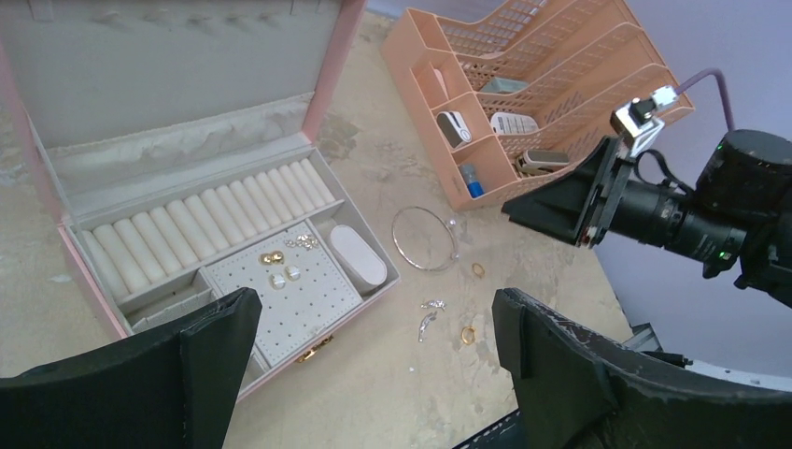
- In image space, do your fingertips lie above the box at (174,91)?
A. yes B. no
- B
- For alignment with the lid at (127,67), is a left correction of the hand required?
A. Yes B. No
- A
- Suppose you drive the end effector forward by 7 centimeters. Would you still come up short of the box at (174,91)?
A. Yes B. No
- A
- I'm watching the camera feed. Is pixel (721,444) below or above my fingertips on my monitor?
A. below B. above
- A
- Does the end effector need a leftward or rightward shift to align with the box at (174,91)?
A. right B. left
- B
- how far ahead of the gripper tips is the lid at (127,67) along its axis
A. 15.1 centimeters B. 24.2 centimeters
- A
